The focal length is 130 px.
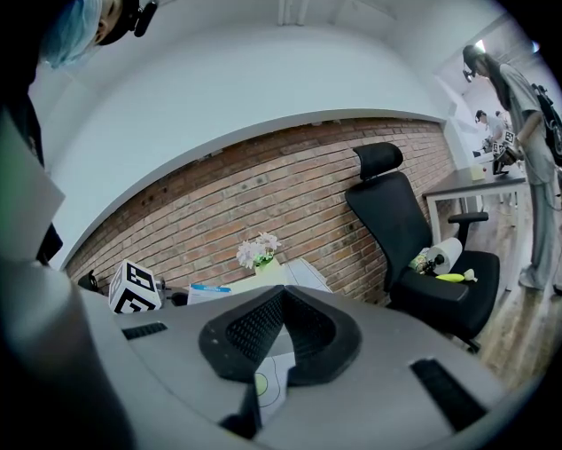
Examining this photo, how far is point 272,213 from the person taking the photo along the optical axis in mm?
690

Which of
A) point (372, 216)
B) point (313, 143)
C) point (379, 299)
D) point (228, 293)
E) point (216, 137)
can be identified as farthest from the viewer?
point (379, 299)

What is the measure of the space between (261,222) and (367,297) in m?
0.861

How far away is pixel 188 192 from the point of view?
647 mm

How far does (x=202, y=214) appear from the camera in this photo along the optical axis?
0.657 m

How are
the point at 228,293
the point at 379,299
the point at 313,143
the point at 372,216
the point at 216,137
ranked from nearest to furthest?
1. the point at 228,293
2. the point at 216,137
3. the point at 372,216
4. the point at 313,143
5. the point at 379,299

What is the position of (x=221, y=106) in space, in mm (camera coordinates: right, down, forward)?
(-306, -599, 512)

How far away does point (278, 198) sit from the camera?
691 millimetres

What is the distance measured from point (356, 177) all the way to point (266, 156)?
55.4cm

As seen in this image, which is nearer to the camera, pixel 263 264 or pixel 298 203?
pixel 263 264

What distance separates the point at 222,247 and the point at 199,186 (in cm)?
35.1

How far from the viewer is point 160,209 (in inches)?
24.95

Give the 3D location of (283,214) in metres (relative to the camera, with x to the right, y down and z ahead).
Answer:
(0.012, -0.056, 0.695)

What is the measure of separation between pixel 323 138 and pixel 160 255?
1.223m

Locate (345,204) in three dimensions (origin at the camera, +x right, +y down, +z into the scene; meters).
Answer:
(0.371, -0.117, 0.724)

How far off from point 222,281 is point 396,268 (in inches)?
35.53

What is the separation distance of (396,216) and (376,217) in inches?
5.87

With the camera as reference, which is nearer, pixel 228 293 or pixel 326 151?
pixel 228 293

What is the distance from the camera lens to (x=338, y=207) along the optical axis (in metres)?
0.720

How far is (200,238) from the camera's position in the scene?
65.8 cm

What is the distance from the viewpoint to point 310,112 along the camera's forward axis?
55.6 cm

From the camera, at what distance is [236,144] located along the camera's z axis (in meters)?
0.661

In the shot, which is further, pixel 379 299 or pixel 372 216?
pixel 379 299
